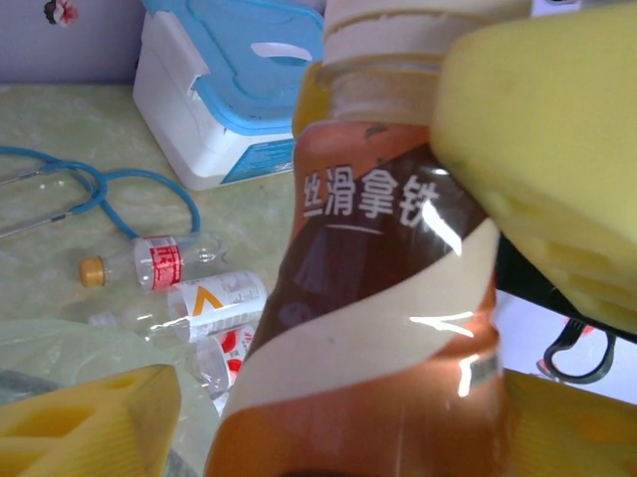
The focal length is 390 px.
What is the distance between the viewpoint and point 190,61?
0.421 metres

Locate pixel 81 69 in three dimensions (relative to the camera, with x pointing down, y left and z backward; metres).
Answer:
(-0.238, 0.333, -0.543)

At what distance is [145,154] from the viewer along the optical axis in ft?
1.803

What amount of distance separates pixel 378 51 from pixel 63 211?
0.491 m

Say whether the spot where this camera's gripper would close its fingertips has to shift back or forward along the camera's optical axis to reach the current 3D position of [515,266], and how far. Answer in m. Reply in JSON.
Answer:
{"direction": "forward", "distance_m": 0.020}

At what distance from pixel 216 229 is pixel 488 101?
1.777 ft

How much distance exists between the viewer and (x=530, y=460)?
66 mm

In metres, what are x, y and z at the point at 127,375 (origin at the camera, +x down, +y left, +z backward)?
(0.029, 0.041, -0.083)

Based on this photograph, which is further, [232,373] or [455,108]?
[232,373]

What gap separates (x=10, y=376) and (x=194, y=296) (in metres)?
0.290

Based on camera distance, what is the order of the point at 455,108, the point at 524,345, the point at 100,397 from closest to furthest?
the point at 455,108 → the point at 100,397 → the point at 524,345

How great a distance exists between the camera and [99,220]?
0.466m

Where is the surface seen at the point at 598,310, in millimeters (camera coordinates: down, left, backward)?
(12, -47, -64)

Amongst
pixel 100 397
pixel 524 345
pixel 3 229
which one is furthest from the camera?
pixel 524 345

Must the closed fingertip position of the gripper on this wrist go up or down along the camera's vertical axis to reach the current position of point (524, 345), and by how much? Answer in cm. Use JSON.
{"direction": "down", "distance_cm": 16.6}

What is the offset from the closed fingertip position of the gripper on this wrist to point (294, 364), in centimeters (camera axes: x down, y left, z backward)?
(-1.2, 0.5, 3.9)

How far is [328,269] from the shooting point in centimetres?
5.6

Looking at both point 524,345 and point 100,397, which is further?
point 524,345

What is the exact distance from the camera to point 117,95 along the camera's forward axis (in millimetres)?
571

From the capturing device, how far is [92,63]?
1.791 feet

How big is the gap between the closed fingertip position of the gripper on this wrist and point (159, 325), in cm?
37.9

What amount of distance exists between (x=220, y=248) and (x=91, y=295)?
0.150 metres

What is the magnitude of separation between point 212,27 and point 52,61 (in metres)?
0.224

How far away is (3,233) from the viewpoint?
0.401 m

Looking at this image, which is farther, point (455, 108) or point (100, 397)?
point (100, 397)

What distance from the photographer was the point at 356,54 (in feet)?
0.206

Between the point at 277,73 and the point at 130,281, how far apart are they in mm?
318
